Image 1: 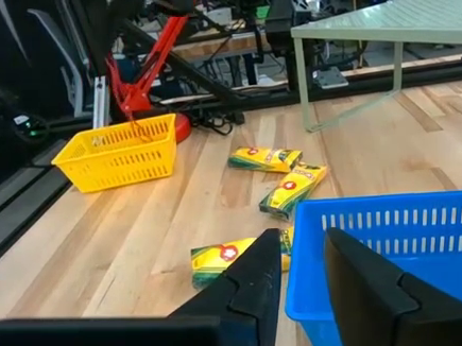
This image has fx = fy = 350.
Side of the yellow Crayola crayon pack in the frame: right.
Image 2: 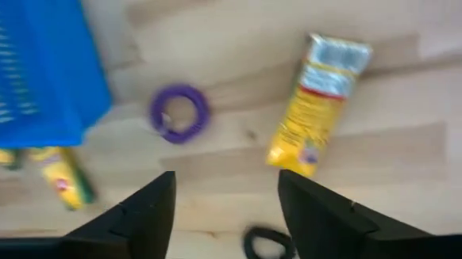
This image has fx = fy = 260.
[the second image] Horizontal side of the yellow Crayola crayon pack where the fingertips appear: right
